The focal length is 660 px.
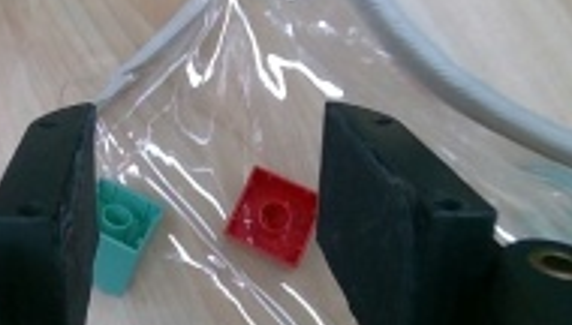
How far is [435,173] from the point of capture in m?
0.086

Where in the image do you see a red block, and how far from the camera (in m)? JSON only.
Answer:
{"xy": [275, 215], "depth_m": 0.269}

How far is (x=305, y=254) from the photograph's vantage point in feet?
0.939

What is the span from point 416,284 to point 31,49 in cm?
26.6

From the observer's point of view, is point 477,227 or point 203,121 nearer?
point 477,227

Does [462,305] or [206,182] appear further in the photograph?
[206,182]

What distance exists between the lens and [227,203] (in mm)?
288

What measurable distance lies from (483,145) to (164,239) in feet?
0.468

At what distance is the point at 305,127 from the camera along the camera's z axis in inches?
11.73

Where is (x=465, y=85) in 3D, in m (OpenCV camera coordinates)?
(0.023, -0.011, 0.094)

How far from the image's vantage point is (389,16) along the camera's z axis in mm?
95

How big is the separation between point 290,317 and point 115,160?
0.101 metres

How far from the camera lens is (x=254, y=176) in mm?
269

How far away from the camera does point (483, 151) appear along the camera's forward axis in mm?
301

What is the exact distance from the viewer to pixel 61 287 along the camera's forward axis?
2.86 inches

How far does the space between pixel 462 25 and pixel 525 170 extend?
6.9 centimetres

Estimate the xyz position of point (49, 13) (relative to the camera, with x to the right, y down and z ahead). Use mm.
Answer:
(-115, -73, 302)

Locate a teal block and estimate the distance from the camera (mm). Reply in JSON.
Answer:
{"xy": [121, 236], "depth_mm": 263}

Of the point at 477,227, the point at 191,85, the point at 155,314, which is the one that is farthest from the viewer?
the point at 191,85
